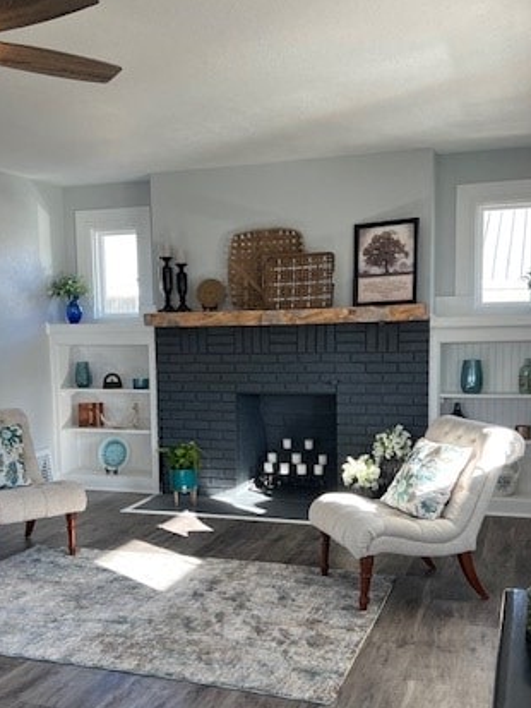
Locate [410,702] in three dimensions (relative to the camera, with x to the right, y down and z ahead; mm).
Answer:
(527, 1264, 2843)

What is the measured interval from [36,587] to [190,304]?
2852 millimetres

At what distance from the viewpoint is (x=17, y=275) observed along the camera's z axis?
6262 mm

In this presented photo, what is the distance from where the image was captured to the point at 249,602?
12.6ft

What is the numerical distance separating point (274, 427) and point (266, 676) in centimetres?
350

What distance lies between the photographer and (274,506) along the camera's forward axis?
5.91 meters

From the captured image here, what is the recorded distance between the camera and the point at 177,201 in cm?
630

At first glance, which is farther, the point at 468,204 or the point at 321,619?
the point at 468,204

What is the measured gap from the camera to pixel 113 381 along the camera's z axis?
22.1ft

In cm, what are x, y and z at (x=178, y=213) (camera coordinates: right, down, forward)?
(-68, -109, 630)

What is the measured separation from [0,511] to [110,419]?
259 cm

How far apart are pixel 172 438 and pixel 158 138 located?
243cm

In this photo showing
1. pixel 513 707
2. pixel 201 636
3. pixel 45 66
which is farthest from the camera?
pixel 201 636

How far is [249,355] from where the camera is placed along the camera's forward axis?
6.19 metres

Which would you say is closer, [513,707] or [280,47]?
[513,707]

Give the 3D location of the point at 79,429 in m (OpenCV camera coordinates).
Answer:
(-1.60, 0.65, 6.77)

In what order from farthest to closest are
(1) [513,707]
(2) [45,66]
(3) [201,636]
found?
(3) [201,636]
(2) [45,66]
(1) [513,707]

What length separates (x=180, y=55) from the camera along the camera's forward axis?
11.5 feet

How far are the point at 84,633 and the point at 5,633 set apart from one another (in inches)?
14.1

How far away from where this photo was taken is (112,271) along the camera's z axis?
270 inches

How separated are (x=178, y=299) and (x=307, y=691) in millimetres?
3891

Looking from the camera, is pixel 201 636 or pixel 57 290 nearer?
pixel 201 636

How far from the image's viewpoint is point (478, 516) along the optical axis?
3939 millimetres
